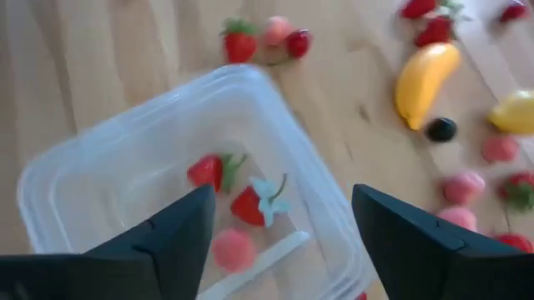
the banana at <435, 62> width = 3.7 centimetres
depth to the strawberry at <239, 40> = 24.7 centimetres
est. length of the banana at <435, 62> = 8.2 centimetres
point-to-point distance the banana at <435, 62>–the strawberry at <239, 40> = 18.2 centimetres
